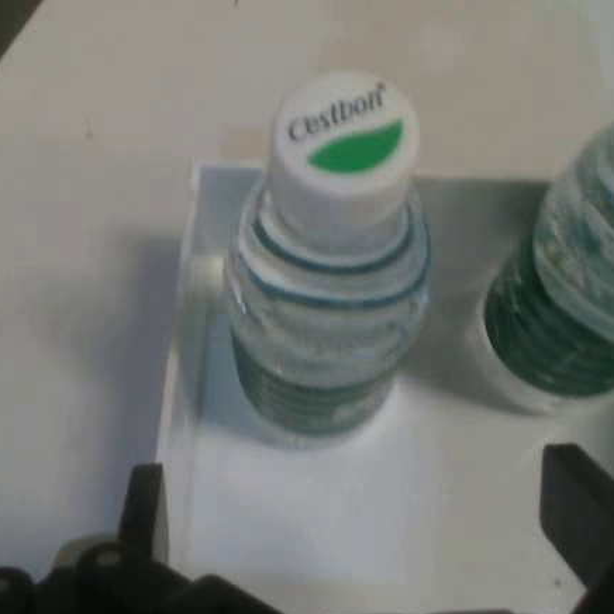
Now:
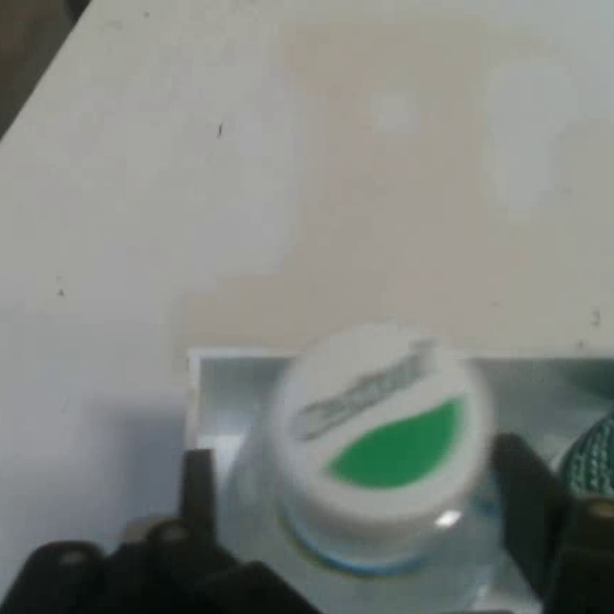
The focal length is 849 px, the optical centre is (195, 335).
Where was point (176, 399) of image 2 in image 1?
[182, 228]
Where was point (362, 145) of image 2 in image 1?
[363, 19]
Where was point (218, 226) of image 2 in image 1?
[229, 84]
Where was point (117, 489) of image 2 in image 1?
[128, 298]
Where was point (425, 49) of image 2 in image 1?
out of view
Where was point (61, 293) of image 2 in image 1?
[88, 135]
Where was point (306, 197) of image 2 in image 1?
[309, 63]
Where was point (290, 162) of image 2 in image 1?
[298, 31]
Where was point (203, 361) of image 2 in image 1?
[202, 169]
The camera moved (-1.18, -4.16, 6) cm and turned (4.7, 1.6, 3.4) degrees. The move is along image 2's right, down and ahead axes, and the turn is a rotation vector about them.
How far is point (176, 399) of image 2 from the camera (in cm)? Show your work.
Same point in image 1: (182, 228)
Lens distortion: small
Without the rotation = (182, 228) rotated by (-4.7, -1.6, -3.4) degrees = (154, 300)
Shift in y = 300 - 399 = -99 px
Pixels from centre = 300 - 335 = -35 px
Depth = (focal length * move down - pixels from centre * move ahead) / shift = (849 * (-4.16) - (-35) * 6) / (-99) = (-3531.84 - (-210)) / (-99) = -3321.84 / (-99) = 33.6 cm
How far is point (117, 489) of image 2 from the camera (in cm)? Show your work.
Same point in image 1: (128, 298)
Lens distortion: small
Without the rotation = (128, 298) rotated by (-4.7, -1.6, -3.4) degrees = (104, 372)
Shift in y = 372 - 489 = -117 px
Pixels from centre = 372 - 335 = 37 px
Depth = (focal length * move down - pixels from centre * move ahead) / shift = (849 * (-4.16) - 37 * 6) / (-117) = (-3531.84 - 222) / (-117) = -3753.84 / (-117) = 32.1 cm
